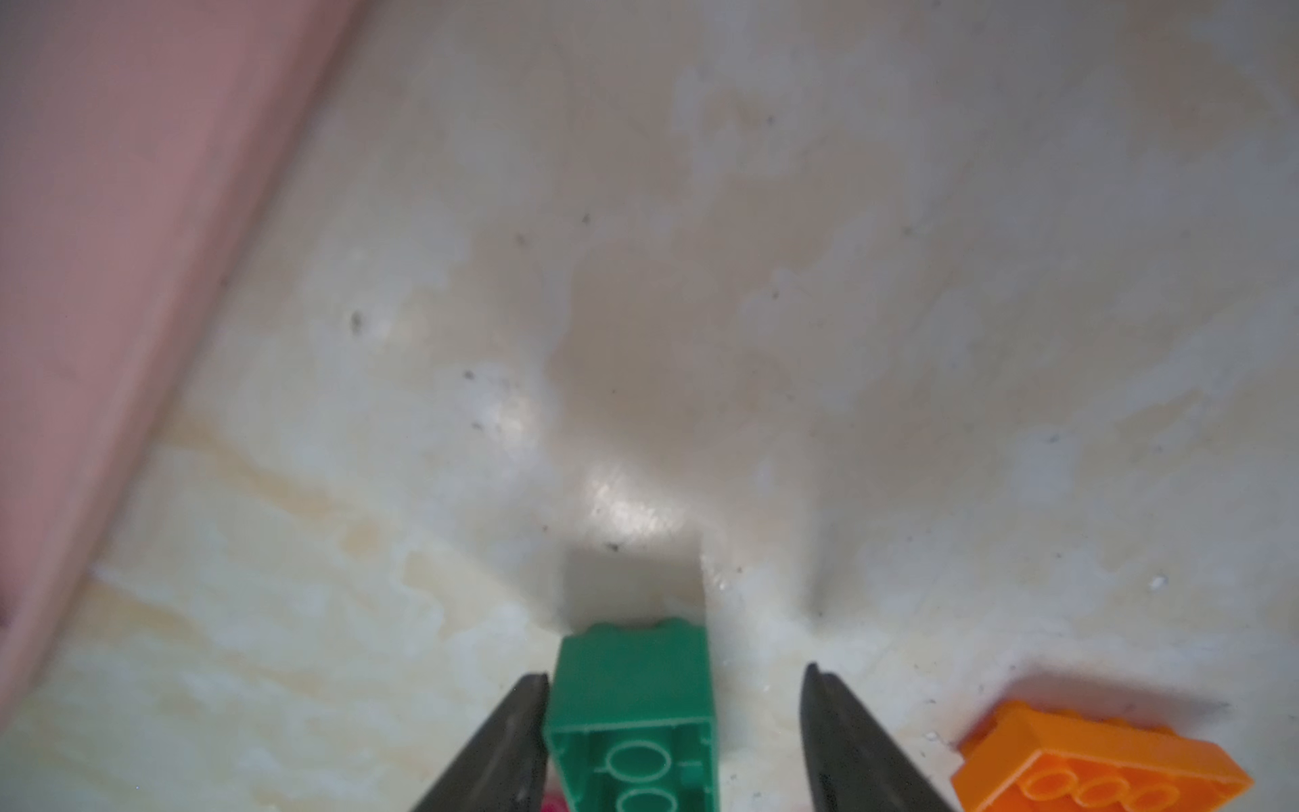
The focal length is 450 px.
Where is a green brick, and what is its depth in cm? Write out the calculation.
Pixel: (629, 731)
Opposite edges: (545, 719), (715, 715)
Span in pixels = √((715 − 545)² + (719 − 715)²) = 170 px
Actual span ≈ 3.1 cm
Depth = focal length × actual span / span in pixels = 450 × 3.1 / 170 = 8.2 cm
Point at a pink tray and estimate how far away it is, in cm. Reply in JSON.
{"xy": [155, 97], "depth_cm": 5.6}
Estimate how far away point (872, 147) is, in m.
0.061
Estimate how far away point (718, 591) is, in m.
0.097
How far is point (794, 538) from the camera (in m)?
0.091
